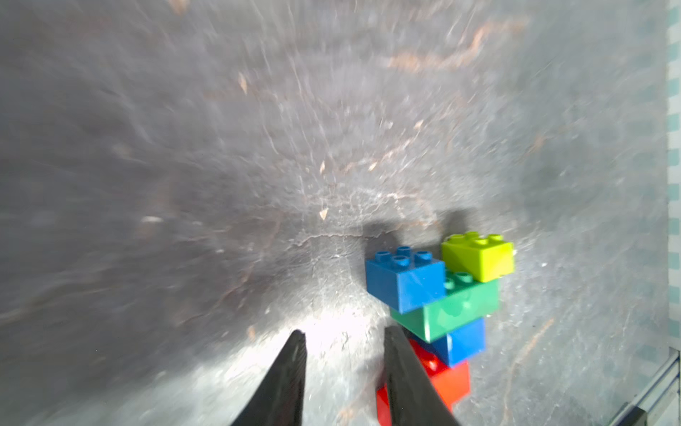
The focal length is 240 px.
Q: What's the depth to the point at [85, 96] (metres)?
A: 0.094 m
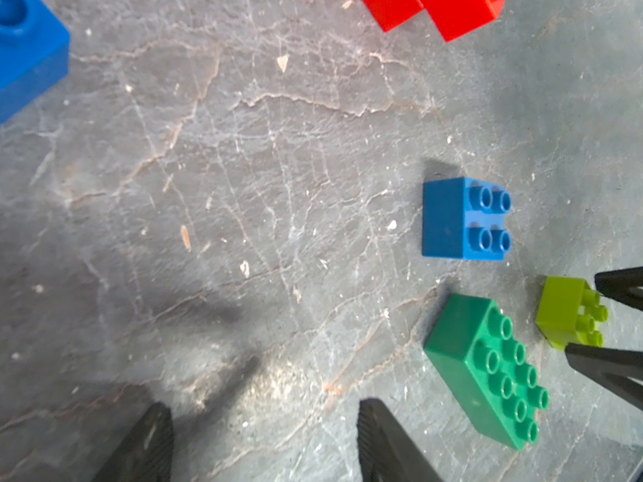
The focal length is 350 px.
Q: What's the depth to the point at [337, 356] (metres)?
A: 0.136 m
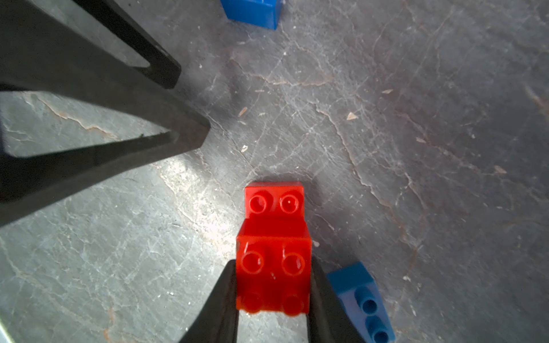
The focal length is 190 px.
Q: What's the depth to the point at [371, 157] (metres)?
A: 0.116 m
